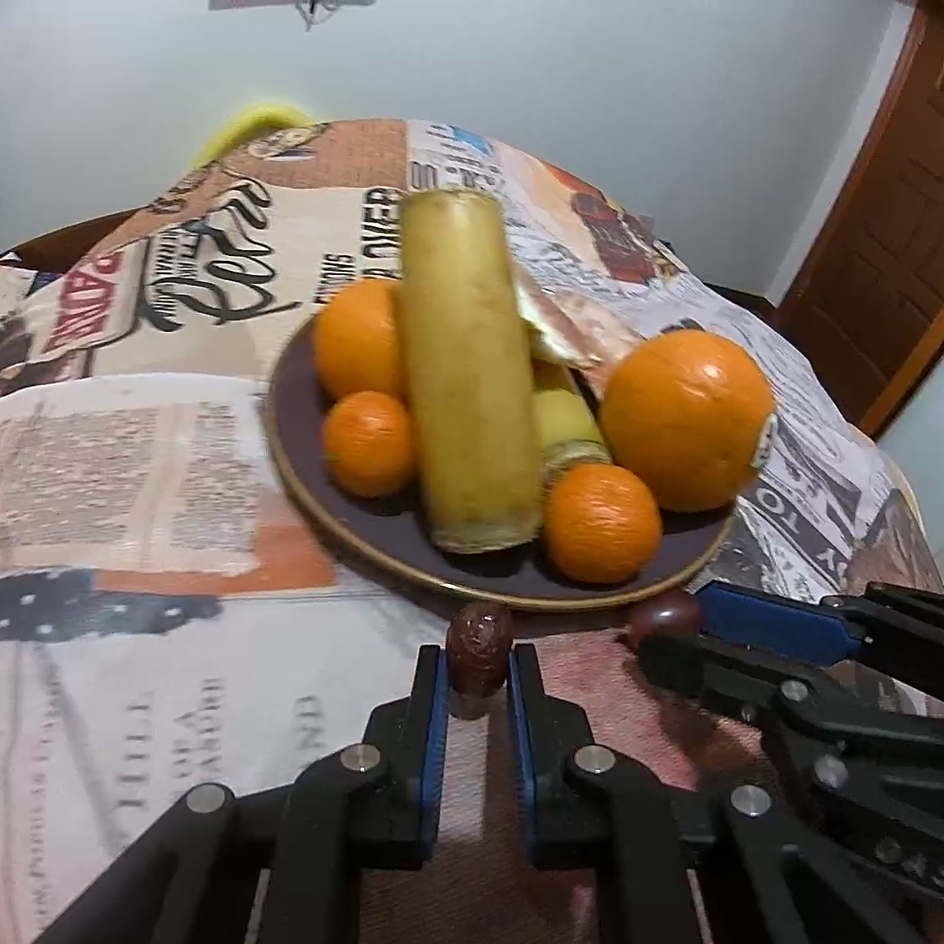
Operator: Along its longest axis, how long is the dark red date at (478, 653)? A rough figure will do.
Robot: approximately 22 mm
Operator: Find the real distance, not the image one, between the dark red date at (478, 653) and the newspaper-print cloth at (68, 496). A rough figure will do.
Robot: approximately 147 mm
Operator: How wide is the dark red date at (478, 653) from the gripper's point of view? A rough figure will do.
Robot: approximately 14 mm
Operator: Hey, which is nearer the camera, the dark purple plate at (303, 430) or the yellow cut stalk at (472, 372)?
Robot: the yellow cut stalk
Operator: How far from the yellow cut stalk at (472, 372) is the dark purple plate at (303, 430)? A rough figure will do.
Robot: approximately 72 mm
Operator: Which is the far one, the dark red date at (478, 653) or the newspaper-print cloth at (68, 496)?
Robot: the newspaper-print cloth
